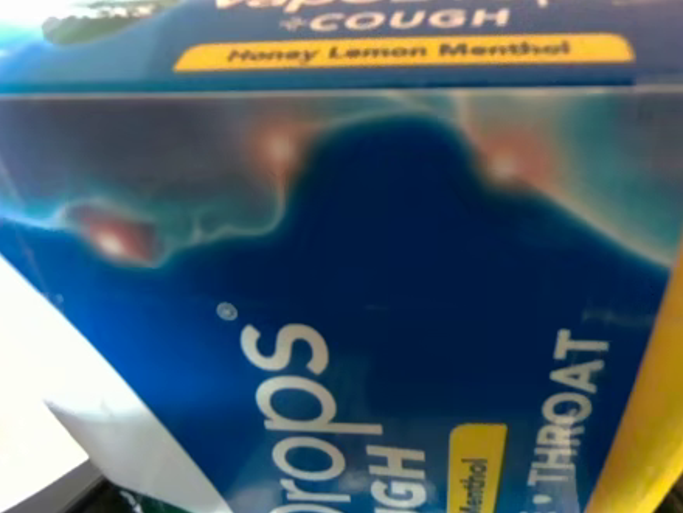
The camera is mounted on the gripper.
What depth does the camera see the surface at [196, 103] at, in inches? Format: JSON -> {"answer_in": 1.7}
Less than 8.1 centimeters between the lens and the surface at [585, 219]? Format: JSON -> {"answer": true}
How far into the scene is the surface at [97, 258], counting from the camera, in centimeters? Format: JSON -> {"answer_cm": 5.2}
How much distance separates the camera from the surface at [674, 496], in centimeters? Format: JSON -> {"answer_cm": 5.8}
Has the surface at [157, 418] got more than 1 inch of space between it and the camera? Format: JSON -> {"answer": true}
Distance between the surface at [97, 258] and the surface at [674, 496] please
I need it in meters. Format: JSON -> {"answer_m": 0.071}
